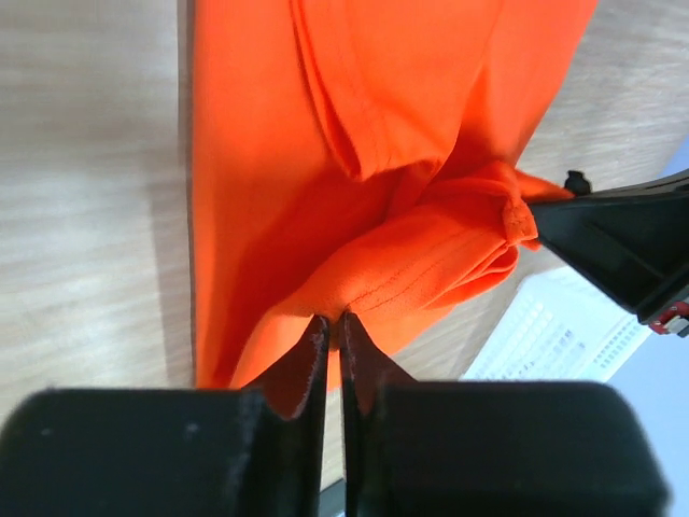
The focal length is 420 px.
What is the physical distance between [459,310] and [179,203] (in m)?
0.31

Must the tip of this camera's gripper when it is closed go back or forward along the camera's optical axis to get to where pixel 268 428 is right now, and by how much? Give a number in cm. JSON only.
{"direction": "back", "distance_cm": 11.2}

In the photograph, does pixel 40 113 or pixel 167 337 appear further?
pixel 167 337

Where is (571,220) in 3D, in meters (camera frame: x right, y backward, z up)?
(0.124, -0.231, 0.022)

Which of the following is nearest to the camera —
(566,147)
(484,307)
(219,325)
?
(219,325)

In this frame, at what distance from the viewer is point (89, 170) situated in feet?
0.46

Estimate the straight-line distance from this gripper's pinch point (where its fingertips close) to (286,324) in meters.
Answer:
0.03

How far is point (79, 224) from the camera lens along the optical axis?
14.7cm

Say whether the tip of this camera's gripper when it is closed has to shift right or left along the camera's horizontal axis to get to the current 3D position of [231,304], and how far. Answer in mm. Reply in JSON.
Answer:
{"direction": "left", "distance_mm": 51}

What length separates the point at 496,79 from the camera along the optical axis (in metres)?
0.20

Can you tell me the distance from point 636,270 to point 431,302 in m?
0.13

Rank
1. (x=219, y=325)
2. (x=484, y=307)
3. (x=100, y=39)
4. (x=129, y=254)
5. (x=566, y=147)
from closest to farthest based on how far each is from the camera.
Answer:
(x=100, y=39)
(x=129, y=254)
(x=219, y=325)
(x=566, y=147)
(x=484, y=307)

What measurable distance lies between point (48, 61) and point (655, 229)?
0.854 feet

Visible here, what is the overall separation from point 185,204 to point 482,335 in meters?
0.41

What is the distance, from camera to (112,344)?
18.7cm

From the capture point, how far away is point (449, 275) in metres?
0.17

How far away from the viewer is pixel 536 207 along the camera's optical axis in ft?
0.78

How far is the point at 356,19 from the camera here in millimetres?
153

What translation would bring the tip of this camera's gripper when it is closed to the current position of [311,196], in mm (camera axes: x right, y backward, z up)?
(-12, -47, 48)

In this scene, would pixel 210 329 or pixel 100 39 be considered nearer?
pixel 100 39

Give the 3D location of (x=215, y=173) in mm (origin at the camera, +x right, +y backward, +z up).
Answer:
(-49, -161, 33)

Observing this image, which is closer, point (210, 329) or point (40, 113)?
point (40, 113)

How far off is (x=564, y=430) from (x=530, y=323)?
46.5cm

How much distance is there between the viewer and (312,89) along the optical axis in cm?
16.2

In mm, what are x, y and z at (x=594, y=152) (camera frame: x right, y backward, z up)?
(226, -379, 98)

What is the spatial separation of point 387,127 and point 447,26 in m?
0.05

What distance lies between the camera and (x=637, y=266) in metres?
0.22
